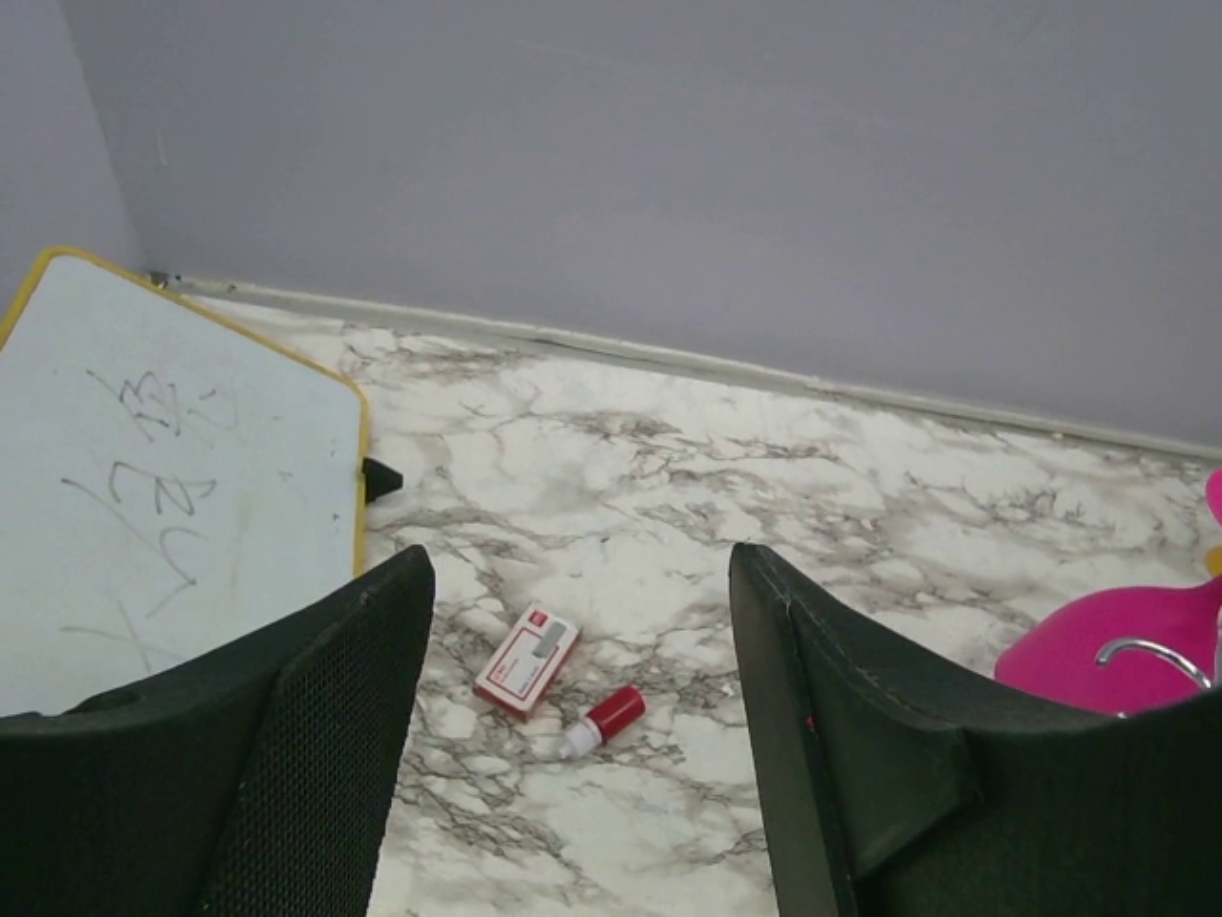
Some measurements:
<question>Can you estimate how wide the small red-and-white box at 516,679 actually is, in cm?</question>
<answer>3.6 centimetres</answer>
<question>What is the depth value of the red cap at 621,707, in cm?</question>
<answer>43.9 centimetres</answer>
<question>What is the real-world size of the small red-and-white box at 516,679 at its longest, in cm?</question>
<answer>6.5 centimetres</answer>
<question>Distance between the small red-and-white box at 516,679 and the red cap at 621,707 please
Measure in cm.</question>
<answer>6.4 centimetres</answer>
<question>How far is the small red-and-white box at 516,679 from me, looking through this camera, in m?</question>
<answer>0.442 metres</answer>
